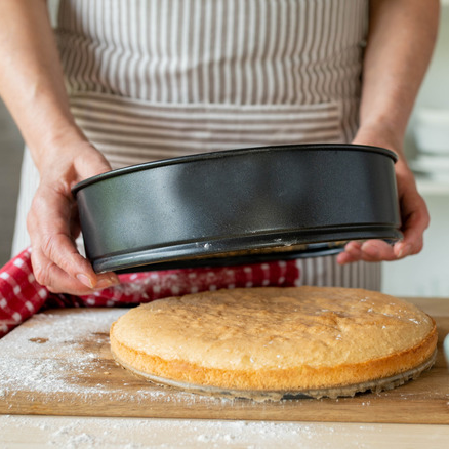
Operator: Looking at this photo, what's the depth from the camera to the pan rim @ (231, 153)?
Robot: It's 0.785 meters away.
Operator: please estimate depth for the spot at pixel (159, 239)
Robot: Somewhere near 0.810 meters.
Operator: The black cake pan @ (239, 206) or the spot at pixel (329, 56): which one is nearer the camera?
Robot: The black cake pan @ (239, 206) is nearer.
